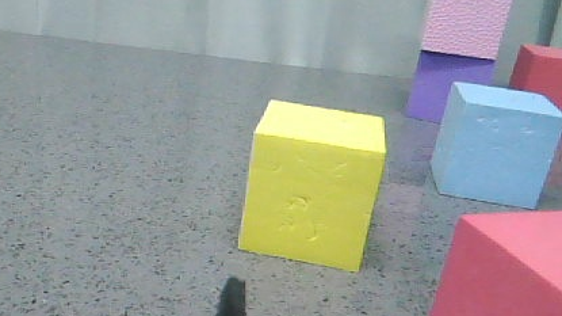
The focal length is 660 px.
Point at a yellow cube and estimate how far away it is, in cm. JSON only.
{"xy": [312, 182], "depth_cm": 30.6}
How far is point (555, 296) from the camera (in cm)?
20.4
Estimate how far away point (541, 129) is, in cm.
39.9
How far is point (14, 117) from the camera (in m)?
0.475
